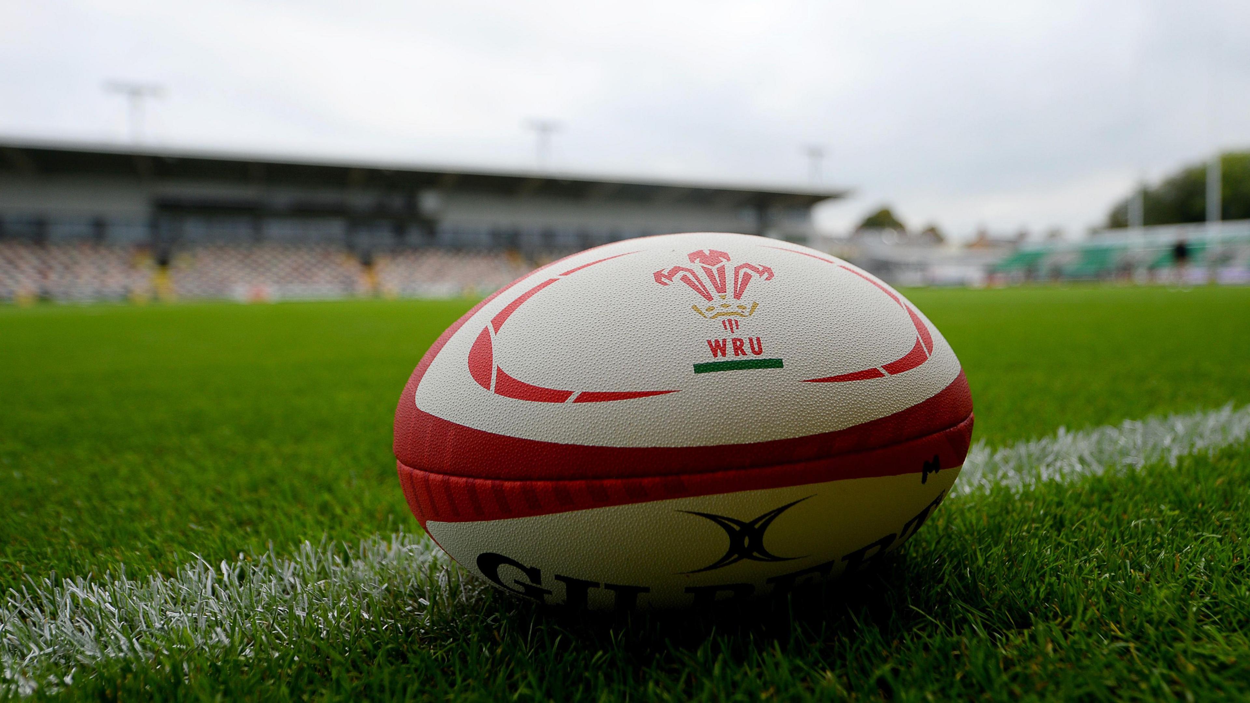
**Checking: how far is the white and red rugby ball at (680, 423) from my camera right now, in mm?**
415 mm.

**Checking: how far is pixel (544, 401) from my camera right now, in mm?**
419 mm.

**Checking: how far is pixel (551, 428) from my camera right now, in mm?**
417 mm.

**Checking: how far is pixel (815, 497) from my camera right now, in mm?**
418 mm.

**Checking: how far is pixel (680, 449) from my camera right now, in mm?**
415 mm.

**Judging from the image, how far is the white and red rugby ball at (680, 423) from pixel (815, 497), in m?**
0.073 m.

